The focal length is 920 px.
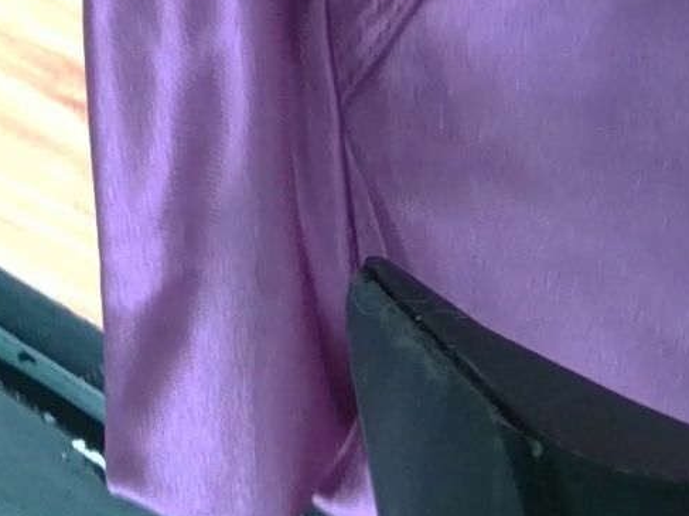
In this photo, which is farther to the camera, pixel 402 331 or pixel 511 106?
pixel 511 106

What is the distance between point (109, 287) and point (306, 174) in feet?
0.18

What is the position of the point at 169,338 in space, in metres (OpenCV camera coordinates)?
(-0.041, 0.018, 0.208)

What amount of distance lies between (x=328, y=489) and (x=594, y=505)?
16.6cm

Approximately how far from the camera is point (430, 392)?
0.10 meters

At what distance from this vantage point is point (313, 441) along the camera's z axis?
0.21 meters

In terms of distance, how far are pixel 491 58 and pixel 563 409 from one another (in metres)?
0.10

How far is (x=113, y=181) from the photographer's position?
0.21m

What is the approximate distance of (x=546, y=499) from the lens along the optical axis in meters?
0.08

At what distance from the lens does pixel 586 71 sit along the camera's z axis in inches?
6.81

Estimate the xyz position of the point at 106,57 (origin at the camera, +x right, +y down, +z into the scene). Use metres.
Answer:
(-0.054, -0.046, 0.199)

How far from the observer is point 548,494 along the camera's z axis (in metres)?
0.07

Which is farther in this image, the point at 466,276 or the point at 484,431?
the point at 466,276

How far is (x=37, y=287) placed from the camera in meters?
0.24

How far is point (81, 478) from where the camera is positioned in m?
0.27

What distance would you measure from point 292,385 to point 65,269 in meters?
0.07

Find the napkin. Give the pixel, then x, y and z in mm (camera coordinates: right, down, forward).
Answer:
[652, 21], at (52, -41, 166)
